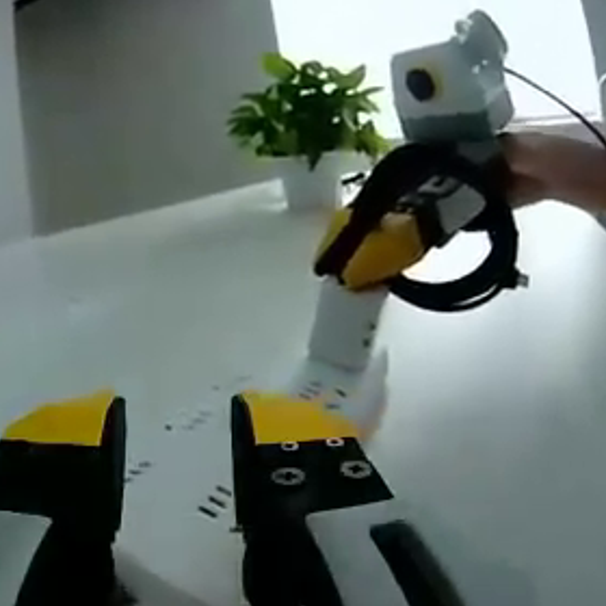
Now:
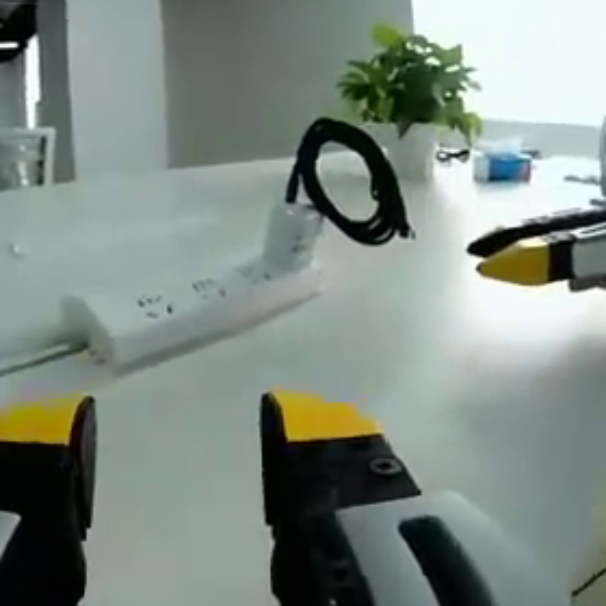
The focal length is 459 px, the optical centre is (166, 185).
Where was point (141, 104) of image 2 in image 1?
[2, 165]
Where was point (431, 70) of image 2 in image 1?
[331, 95]
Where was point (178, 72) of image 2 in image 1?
[36, 128]
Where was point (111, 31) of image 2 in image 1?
out of view
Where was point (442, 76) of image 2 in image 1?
[346, 100]
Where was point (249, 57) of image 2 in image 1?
[110, 106]
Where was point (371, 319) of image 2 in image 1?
[436, 399]
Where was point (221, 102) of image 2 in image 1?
[83, 156]
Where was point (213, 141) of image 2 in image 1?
[78, 197]
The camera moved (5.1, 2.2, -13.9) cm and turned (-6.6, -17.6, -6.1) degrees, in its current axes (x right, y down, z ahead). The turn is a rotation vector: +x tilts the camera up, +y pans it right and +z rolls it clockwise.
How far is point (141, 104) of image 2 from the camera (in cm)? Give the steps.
Same point in image 1: (2, 165)
Lens distortion: too large to triangulate
Estimated depth ≈ 340.1 cm
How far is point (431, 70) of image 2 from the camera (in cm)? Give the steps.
Same point in image 1: (331, 95)
Lens distortion: too large to triangulate
Estimated depth ≈ 88.7 cm
